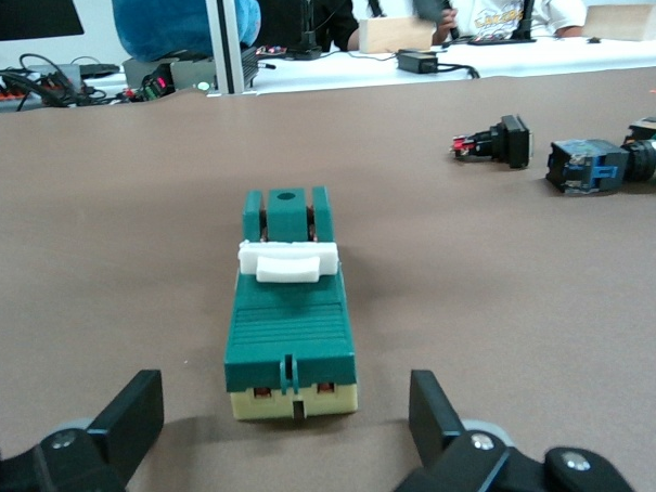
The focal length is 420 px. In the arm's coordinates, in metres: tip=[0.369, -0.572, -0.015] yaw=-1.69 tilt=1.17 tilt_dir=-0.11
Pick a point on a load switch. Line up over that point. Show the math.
Load switch: pixel (291, 323)
Going straight down, the gripper lands at: (286, 395)
Offset right in the image ≈ 0.004 m
Offset up in the image ≈ 0.005 m
Image right, in the arm's axes = (cos(yaw), sin(yaw)) = (cos(-1.69), sin(-1.69)) = (-0.119, -0.993)
Image up, in the arm's axes = (-sin(yaw), cos(yaw)) = (0.993, -0.119)
Move = offset right · image right + offset up · image up = 0.004 · (-0.119, -0.993) + 0.005 · (0.993, -0.119) = (0.004, -0.005) m
Goal = tip + move = (0.369, -0.572) + (0.004, -0.005) = (0.373, -0.577) m
Length of the move = √(0.004² + (-0.005)²) = 0.006 m
Lined up before the move (within 0.02 m)? 0.006 < 0.02, so yes
